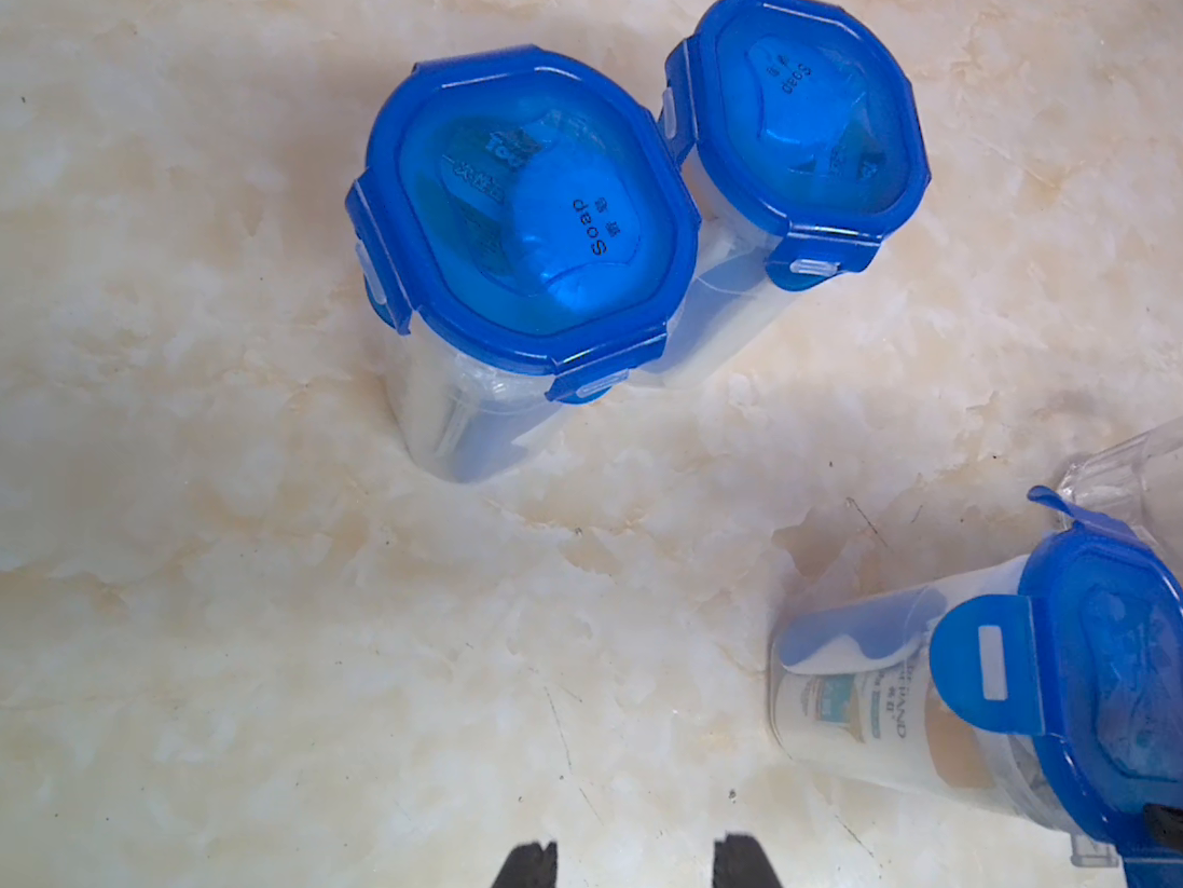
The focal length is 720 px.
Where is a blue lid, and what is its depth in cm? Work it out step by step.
Location: (522, 212)
Edge pixels: (367, 144), (687, 284)
Apparent size = √((687 − 367)² + (284 − 144)²) = 349 px
Physical size ≈ 8.4 cm
Distance = focal length × physical size / apparent size = 720 × 8.4 / 349 = 17.3 cm
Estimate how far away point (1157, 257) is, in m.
0.502
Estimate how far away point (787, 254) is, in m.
0.215
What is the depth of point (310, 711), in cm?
26.5
